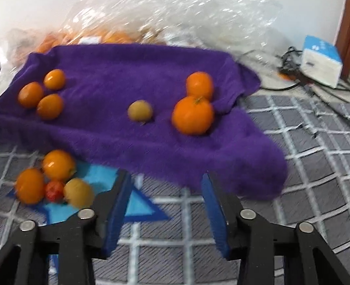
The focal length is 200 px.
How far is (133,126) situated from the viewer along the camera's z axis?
0.739 ft

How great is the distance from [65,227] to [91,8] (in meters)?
0.427

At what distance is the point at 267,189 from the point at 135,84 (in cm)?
22.1

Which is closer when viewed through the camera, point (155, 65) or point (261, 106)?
point (261, 106)

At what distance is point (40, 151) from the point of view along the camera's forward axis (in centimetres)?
19.6

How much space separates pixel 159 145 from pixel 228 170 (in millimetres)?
61

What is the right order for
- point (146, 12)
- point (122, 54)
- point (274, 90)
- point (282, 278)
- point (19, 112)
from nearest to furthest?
point (282, 278)
point (19, 112)
point (274, 90)
point (122, 54)
point (146, 12)

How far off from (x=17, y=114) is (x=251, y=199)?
31.6 centimetres

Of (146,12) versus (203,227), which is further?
(146,12)

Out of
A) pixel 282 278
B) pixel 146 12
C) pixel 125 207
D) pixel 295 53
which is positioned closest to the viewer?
pixel 125 207

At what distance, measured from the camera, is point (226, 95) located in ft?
0.760

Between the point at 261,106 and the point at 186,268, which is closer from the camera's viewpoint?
the point at 186,268

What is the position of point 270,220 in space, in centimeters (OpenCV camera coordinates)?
(8.5, 7.1, 15.8)

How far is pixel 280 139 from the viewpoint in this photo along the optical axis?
0.217 metres

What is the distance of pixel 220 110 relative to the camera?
0.226m

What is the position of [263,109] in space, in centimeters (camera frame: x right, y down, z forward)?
(12.0, -4.2, 25.1)

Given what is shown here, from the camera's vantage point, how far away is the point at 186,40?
0.317 m

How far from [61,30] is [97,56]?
0.488 ft

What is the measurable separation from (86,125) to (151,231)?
5.67 inches

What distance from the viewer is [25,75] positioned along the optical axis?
0.827ft

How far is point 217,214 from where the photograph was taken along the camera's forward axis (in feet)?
0.279

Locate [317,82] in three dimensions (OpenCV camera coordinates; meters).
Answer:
(0.287, -0.111, 0.316)

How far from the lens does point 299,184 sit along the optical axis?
17.8 cm
